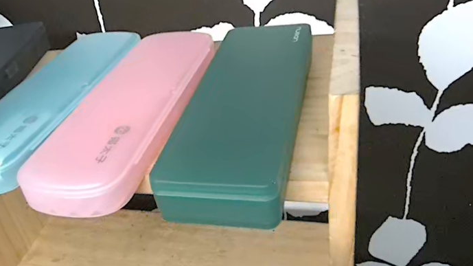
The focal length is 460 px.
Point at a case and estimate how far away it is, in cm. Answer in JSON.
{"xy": [220, 170], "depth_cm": 23.9}
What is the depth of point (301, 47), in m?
0.335
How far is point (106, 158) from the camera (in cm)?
27.2
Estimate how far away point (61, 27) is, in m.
0.635
